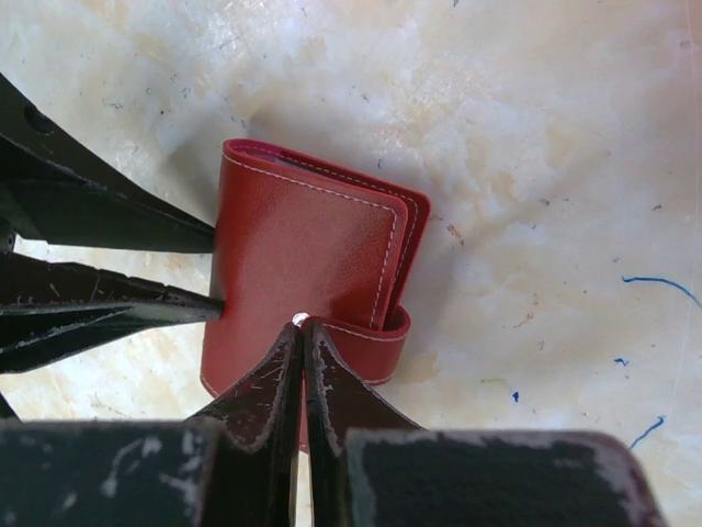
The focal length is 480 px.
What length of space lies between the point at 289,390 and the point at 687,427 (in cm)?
13.5

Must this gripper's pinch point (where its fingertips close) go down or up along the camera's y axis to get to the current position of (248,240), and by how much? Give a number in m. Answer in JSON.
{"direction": "up", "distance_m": 0.029}

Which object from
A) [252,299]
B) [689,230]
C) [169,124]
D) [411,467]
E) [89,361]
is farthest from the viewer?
[89,361]

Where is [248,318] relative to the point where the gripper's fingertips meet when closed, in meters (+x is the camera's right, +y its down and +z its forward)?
(-0.023, -0.001, 0.024)

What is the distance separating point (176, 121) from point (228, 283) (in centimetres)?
7.2

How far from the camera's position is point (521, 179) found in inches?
5.90

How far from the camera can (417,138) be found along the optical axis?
0.157 m

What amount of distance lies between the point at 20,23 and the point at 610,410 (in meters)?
0.286

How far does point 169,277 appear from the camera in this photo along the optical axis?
21.6 centimetres

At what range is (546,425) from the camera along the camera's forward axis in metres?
0.171

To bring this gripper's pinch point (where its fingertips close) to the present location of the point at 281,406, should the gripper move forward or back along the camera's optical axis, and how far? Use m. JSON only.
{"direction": "back", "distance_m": 0.065}

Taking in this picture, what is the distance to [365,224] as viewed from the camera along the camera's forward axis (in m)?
0.141

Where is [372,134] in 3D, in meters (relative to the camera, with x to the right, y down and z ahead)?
(0.007, -0.044, 0.162)

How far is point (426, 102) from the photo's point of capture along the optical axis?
0.502ft

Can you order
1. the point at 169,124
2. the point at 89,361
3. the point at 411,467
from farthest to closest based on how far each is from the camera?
the point at 89,361 > the point at 169,124 > the point at 411,467

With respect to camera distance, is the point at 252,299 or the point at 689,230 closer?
the point at 689,230

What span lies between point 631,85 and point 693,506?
0.446 ft

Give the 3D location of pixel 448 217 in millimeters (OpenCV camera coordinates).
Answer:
(32, -15, 161)

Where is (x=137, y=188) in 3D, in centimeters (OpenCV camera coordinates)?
(-7.3, -2.6, 15.6)

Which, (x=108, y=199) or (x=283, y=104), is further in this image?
(x=283, y=104)

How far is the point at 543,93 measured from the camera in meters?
0.141

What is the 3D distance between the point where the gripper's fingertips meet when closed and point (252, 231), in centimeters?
4.0

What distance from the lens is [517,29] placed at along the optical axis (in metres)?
0.138

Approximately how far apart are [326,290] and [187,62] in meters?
0.105

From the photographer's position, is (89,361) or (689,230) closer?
(689,230)

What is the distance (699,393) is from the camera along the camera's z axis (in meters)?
0.151

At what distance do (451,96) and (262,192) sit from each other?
67mm
